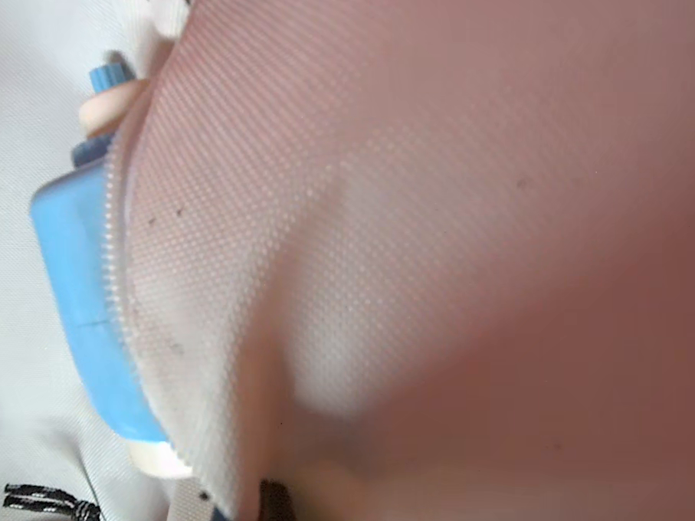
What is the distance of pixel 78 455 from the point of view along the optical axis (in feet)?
0.700

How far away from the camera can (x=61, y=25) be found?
6.30 inches

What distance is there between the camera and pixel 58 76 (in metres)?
0.168

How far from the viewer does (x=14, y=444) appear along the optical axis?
217mm

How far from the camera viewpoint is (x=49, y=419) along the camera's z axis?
0.213 meters

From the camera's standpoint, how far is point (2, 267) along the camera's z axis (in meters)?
0.197

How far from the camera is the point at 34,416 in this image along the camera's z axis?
0.700 feet

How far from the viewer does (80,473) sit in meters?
0.215
